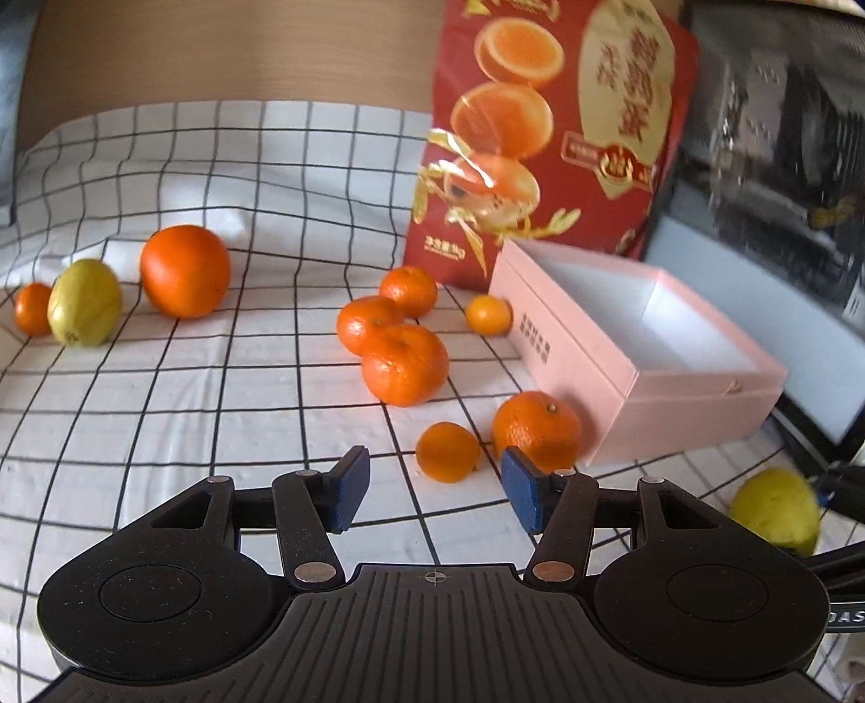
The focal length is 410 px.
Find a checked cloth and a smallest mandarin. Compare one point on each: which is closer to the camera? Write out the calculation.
Checked cloth: at (217, 390), depth: about 21.5 cm
Smallest mandarin: at (447, 452), depth: about 18.7 cm
Compare the depths: 18.7 < 21.5
Closer to the camera: smallest mandarin
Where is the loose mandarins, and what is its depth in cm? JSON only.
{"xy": [404, 364], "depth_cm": 21.3}
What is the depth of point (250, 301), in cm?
30.5
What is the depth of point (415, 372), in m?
0.214
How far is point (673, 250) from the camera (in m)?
0.389
